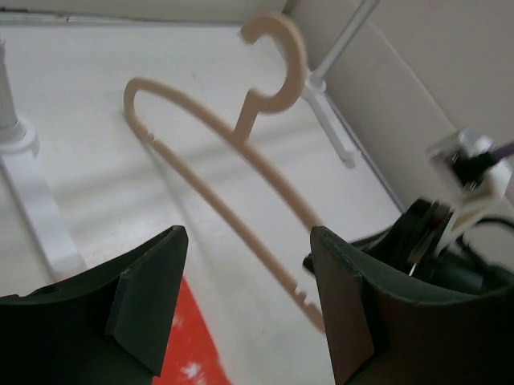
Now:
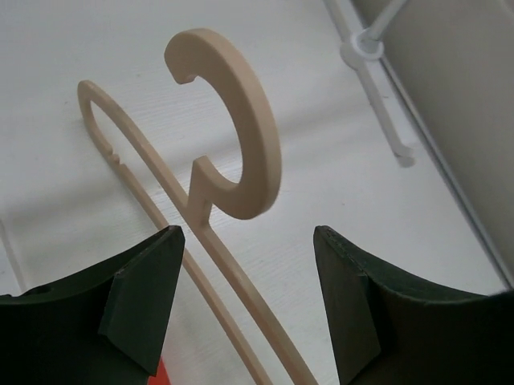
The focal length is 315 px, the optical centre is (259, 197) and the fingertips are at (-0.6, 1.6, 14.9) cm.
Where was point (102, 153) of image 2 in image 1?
[137, 135]
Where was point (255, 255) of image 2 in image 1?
[260, 227]
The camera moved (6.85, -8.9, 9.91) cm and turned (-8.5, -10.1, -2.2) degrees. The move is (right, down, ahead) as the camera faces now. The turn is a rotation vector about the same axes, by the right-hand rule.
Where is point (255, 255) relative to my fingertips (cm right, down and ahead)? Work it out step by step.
In image 1: (260, 227)
Lens distortion: small
Without the rotation = (260, 227) rotated by (8.5, 10.1, 2.2) degrees = (316, 181)
Disparity in y = 181 - 255 = -74 px
Pixels from centre = 181 - 197 = -16 px
Depth = (focal length * move down - pixels from centre * move ahead) / disparity = (315 * (-8.9) - (-16) * 9.91) / (-74) = (-2803.5 - (-158.56)) / (-74) = -2644.94 / (-74) = 35.7 cm
Right of the camera = (x - centre x) * depth / focal length = (255 - 259) * 35.7 / 315 = -0.5 cm
Down from the camera = (y - centre y) * depth / focal length = (255 - 197) * 35.7 / 315 = 6.6 cm
Offset = (right, down, depth) - fingertips = (-0.5, 6.6, 35.7) - (-0.6, 1.6, 14.9) = (0.1, 5.0, 20.8) cm
Would closing now pinch that exact spot? no
